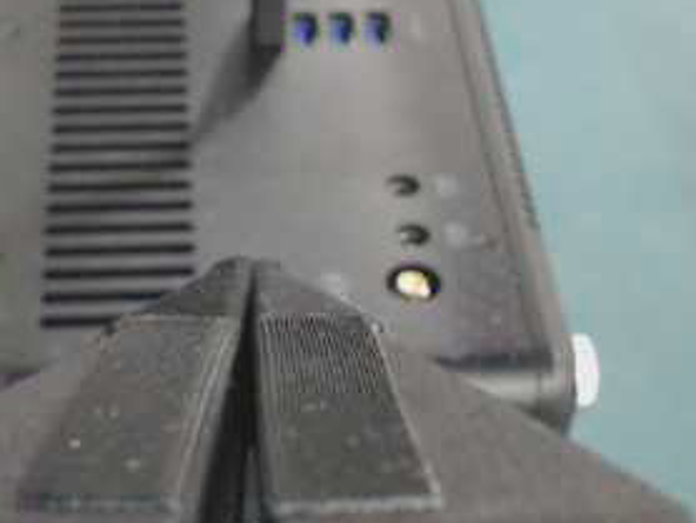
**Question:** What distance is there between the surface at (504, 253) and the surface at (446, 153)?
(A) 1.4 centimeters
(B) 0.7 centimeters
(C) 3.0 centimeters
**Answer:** (C) 3.0 centimeters

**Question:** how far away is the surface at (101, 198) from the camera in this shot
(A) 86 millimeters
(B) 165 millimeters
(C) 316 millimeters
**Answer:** (C) 316 millimeters

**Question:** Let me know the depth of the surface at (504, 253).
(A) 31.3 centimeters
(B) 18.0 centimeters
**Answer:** (A) 31.3 centimeters

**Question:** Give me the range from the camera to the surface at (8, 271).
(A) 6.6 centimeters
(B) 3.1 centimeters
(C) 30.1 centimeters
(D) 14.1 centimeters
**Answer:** (C) 30.1 centimeters

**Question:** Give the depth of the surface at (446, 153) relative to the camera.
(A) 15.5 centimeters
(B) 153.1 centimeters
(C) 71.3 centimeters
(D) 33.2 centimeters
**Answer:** (D) 33.2 centimeters

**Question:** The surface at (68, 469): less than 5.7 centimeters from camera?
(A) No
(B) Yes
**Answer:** (A) No

